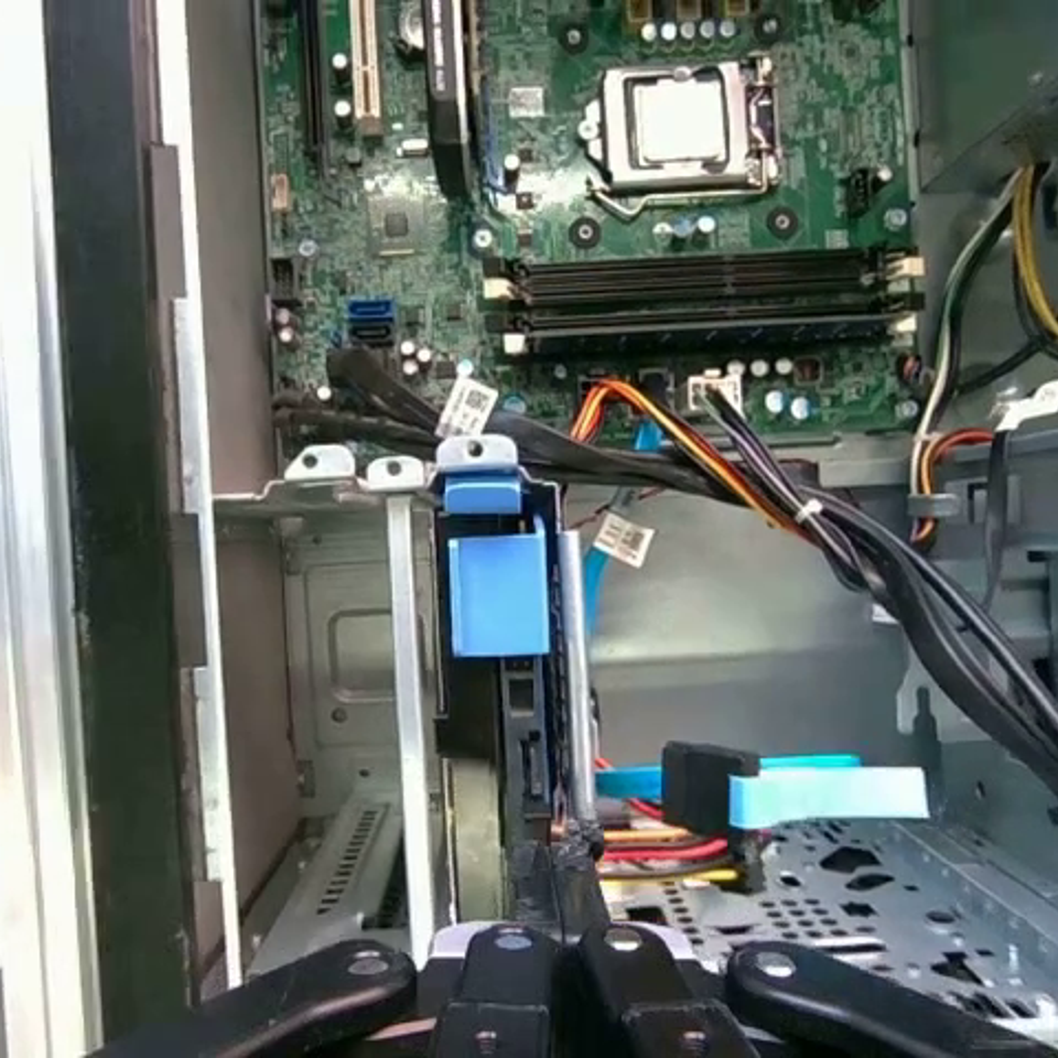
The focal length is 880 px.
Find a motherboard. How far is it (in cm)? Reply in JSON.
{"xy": [534, 199], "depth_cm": 32.9}
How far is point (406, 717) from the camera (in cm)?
19.3
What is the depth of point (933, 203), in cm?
34.0
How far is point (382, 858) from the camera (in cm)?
27.6
